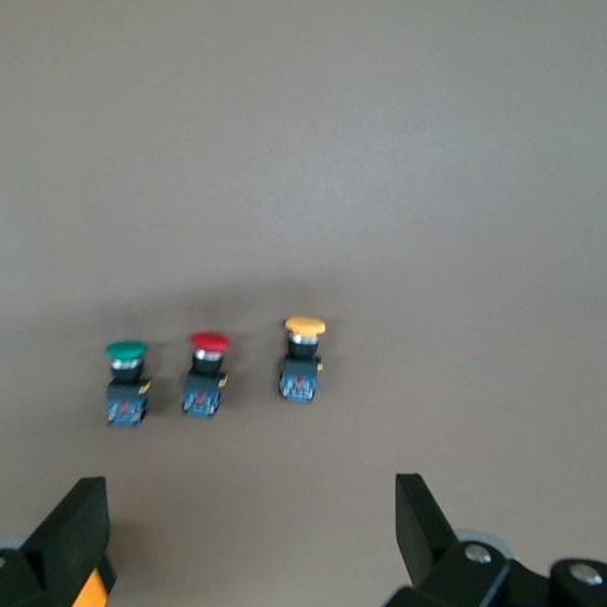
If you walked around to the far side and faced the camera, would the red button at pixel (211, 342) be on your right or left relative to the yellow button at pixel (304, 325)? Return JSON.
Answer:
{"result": "right"}
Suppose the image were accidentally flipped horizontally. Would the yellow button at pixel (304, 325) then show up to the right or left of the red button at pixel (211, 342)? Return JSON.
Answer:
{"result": "left"}
